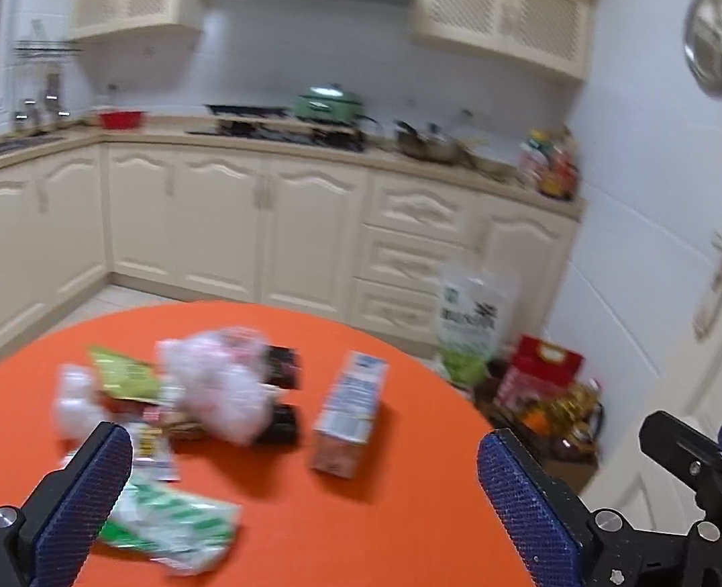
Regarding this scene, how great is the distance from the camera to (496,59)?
1.89 m

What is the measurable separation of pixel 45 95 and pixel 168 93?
0.75m

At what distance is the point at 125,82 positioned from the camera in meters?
2.20

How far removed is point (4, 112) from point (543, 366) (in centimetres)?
264.5

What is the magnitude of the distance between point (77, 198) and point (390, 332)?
156.2 centimetres

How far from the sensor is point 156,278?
6.864 ft

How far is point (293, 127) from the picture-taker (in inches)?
71.56

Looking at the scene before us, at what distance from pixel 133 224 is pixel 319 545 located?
2.11m

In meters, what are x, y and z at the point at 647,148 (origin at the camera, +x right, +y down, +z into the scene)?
(0.862, -0.431, 1.032)

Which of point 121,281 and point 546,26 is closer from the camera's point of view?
point 546,26

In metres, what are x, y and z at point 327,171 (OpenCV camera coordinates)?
(-0.133, -0.508, 1.765)

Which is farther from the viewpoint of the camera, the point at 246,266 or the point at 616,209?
the point at 246,266

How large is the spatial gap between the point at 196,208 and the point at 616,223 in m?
1.75

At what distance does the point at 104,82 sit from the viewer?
2.17 m

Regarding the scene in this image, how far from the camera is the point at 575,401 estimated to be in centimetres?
114.8

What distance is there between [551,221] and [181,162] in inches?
65.18

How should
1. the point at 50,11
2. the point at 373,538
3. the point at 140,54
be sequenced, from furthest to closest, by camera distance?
1. the point at 140,54
2. the point at 50,11
3. the point at 373,538

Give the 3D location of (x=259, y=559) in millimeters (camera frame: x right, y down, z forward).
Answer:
(-67, 189, 261)

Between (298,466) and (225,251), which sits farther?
(225,251)

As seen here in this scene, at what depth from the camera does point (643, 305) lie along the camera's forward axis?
0.97m

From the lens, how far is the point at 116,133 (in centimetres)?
174.1

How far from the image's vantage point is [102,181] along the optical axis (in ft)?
5.70

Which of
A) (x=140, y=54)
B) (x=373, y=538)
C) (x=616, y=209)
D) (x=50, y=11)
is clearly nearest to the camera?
(x=373, y=538)
